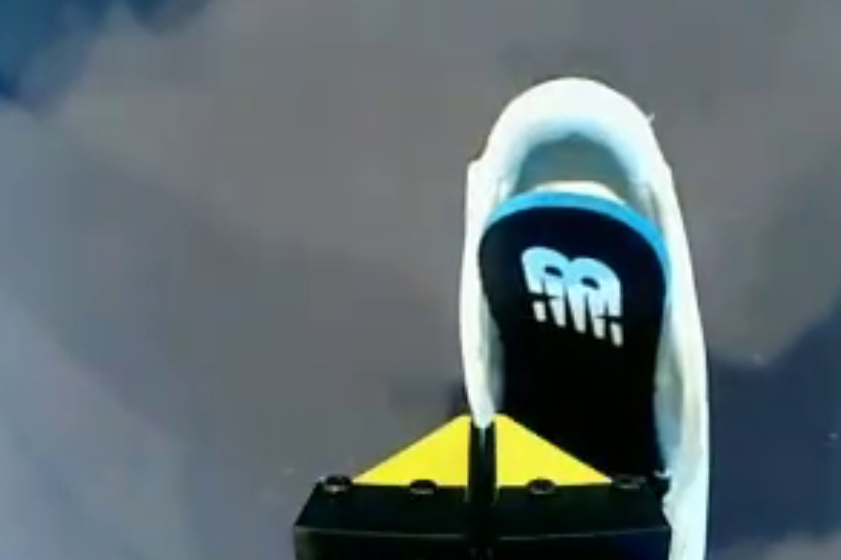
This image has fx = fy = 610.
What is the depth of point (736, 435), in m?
0.253
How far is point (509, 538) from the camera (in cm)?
7.2
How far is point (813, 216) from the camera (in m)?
0.263
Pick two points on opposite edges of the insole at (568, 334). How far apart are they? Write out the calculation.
Real size ~ 4.5 cm
Endpoints: (497, 334), (661, 334)
Apparent size = 661 - 497 = 164 px
